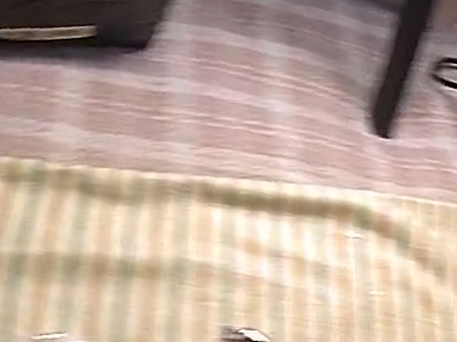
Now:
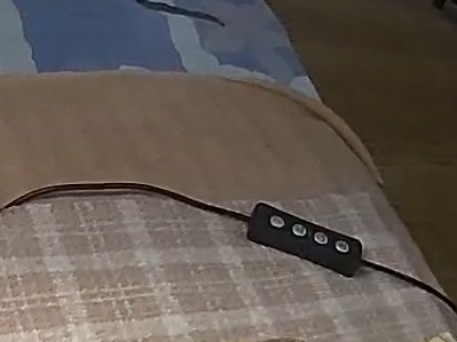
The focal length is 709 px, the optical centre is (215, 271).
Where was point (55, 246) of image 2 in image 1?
out of view
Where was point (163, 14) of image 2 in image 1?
out of view
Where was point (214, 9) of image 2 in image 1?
out of view
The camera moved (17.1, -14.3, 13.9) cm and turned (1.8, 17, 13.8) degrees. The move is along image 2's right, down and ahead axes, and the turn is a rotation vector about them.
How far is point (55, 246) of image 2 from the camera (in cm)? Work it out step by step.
Same point in image 1: out of view, so can't triangulate
Depth ≈ 34.9 cm
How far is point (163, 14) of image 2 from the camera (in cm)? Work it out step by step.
Same point in image 1: out of view, so can't triangulate
Depth ≈ 56.4 cm
